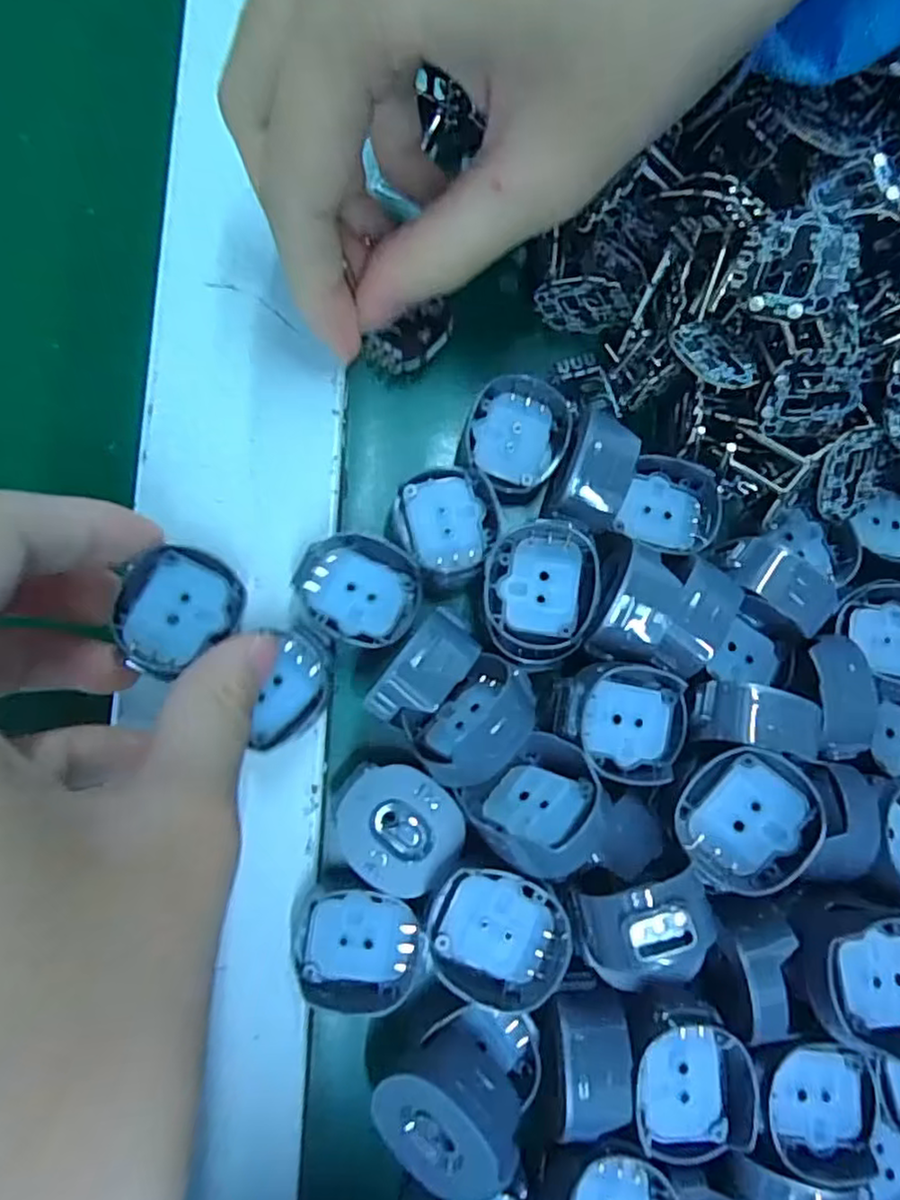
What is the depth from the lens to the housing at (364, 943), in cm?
14.1
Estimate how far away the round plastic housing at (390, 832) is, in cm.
14.5
